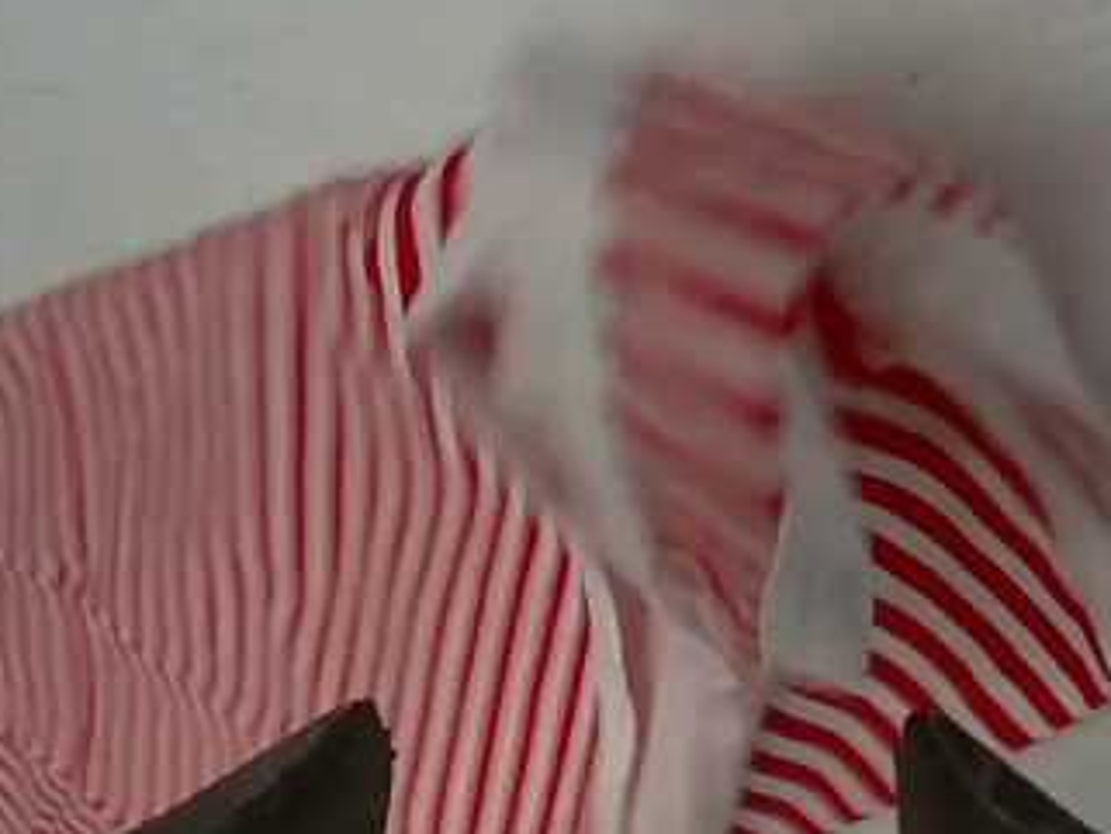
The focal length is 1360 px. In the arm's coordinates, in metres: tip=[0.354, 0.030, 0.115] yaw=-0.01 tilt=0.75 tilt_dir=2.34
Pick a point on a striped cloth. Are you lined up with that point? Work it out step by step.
Striped cloth: pixel (205, 500)
Going straight down, the gripper lands at: (961, 522)
Error right in the picture ≈ -0.197 m
Error up in the picture ≈ -0.034 m
Picture right, in the arm's axes = (cos(yaw), sin(yaw)) = (cos(-0.01), sin(-0.01)) = (1.000, -0.010)
Picture up, in the arm's axes = (-sin(yaw), cos(yaw)) = (0.010, 1.000)
Move = error right · picture right + error up · picture up = -0.197 · (1.000, -0.010) + (-0.034) · (0.010, 1.000) = (-0.197, -0.032) m
New position = tip + move = (0.354, 0.030) + (-0.197, -0.032) = (0.157, -0.002) m
Distance to move = √((-0.197)² + (-0.032)²) = 0.200 m
Lined up (within 0.02 m)? 0.200 ≥ 0.02, so no
